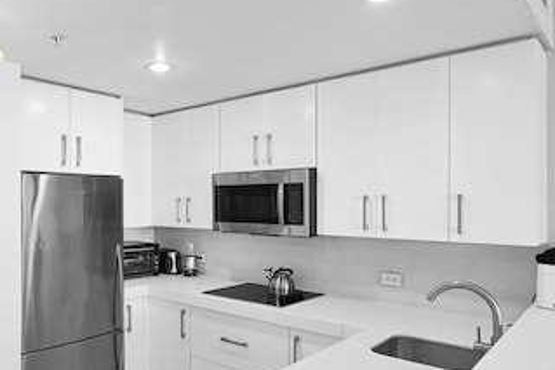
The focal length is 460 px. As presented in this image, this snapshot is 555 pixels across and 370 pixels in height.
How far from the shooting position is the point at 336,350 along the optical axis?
1.92 metres

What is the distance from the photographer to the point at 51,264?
2468 mm

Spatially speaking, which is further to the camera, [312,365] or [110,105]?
[110,105]

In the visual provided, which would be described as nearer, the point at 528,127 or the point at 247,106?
the point at 528,127

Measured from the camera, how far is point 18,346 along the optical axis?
226 cm

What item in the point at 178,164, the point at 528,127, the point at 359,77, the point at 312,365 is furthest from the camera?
the point at 178,164

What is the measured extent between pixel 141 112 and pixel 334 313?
217cm

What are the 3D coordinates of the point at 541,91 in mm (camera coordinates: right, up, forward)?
(1146, 414, 2412)

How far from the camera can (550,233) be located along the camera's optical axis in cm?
246

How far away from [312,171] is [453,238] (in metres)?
0.85

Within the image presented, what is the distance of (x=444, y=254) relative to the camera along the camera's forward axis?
9.34 ft

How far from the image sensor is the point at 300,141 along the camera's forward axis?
300 centimetres

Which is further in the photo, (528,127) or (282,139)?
(282,139)

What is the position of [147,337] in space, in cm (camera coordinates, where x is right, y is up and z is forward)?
(-97, -114, 324)

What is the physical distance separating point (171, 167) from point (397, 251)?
176 centimetres

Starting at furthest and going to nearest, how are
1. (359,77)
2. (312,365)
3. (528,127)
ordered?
(359,77)
(528,127)
(312,365)

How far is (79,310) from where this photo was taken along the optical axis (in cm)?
262

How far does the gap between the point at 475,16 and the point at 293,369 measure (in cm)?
155

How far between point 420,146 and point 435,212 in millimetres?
348

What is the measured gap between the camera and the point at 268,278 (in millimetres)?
3145

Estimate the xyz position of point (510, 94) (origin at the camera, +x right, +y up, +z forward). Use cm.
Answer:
(100, 39, 235)

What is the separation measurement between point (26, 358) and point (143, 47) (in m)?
1.82

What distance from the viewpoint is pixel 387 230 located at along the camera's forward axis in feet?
8.79
